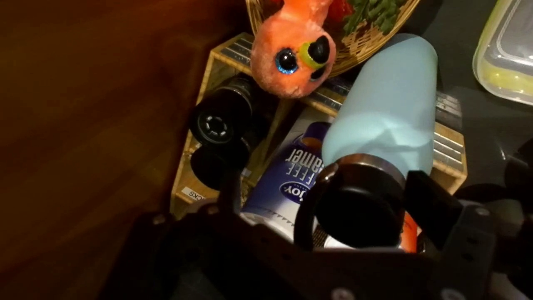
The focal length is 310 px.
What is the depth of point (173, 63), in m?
0.308
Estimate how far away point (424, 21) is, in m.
0.327
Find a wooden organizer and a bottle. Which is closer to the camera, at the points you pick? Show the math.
Wooden organizer: pixel (228, 61), depth ≈ 34.7 cm
Bottle: pixel (378, 140), depth ≈ 18.9 cm
Compare the depths: 18.9 < 34.7
Answer: bottle
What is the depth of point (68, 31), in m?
0.186
